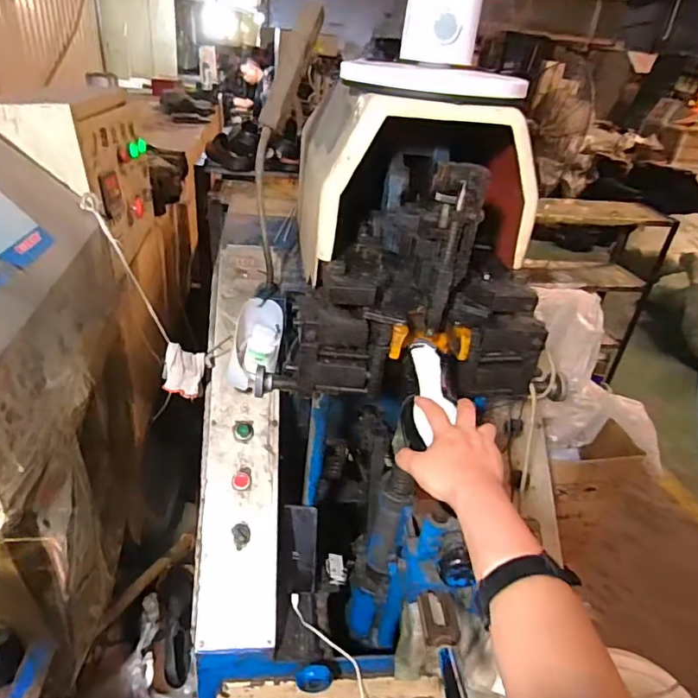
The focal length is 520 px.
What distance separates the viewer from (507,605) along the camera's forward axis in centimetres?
40.0

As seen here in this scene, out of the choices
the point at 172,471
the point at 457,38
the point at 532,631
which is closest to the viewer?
the point at 532,631

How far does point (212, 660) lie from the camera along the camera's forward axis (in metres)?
0.795

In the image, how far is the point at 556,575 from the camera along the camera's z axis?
410 mm

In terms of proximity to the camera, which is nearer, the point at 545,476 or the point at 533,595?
the point at 533,595

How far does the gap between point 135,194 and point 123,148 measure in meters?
0.097

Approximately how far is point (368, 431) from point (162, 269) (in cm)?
74.0

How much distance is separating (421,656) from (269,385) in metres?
0.517

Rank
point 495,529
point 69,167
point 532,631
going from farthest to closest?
point 69,167 → point 495,529 → point 532,631

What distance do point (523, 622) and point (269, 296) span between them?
0.665 meters

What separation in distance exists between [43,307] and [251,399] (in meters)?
0.408

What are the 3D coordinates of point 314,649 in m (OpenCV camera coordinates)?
(-0.059, 0.503, 0.838)

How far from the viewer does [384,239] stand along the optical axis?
0.833 m

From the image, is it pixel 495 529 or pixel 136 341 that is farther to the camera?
pixel 136 341

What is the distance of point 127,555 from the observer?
3.935 ft

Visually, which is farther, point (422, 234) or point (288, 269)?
point (288, 269)

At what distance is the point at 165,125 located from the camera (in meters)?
2.572

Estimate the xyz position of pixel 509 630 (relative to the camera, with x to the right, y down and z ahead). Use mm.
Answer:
(122, 215, 388)

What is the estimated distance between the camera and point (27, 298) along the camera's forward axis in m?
0.574

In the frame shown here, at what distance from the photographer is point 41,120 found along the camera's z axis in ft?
2.549

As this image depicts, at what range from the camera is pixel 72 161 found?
0.807 meters

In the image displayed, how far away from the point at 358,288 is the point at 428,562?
1.213 feet

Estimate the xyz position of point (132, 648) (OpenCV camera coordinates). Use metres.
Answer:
(-0.455, 0.630, 1.042)
